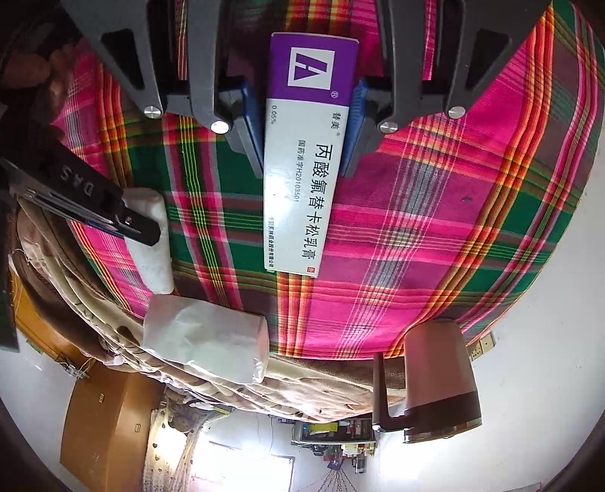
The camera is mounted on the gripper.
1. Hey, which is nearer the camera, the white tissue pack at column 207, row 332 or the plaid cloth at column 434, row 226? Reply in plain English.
The plaid cloth, I think.
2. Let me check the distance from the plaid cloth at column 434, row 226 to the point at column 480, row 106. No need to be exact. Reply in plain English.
Close to 8 cm.
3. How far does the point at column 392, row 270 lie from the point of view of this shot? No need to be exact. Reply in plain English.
It's 17 cm away.
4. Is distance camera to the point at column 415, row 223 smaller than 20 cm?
yes
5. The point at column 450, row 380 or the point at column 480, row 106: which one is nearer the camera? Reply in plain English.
Pretty sure it's the point at column 480, row 106.
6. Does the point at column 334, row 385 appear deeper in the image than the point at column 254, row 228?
yes
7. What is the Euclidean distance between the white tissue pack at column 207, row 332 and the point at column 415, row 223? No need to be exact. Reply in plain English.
Around 20 cm, point to point.
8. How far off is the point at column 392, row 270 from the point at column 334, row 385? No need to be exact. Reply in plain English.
About 44 cm.
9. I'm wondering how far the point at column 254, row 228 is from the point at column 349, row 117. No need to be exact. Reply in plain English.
It's about 10 cm.
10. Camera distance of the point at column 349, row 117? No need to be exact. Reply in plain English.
8 cm.
